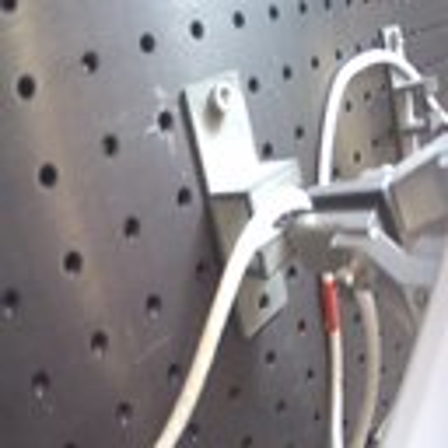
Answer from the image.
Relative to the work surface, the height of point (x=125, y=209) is 0.0 in.
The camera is 5.1 in above the work surface.
